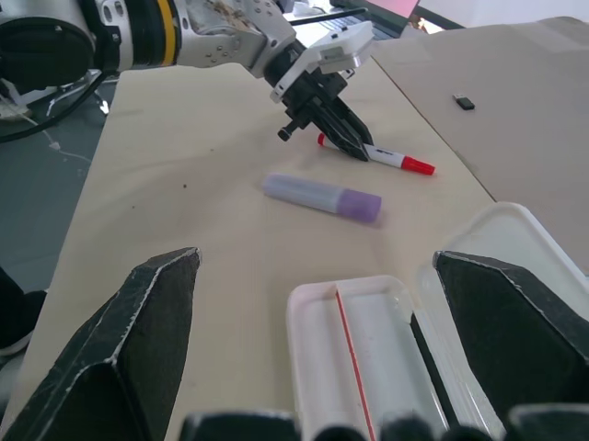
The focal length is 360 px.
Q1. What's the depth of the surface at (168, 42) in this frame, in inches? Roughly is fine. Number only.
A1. 12

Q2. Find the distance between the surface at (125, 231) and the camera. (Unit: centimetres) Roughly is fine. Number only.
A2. 33

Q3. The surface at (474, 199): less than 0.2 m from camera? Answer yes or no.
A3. No.

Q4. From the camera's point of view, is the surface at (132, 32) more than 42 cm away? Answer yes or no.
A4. No.

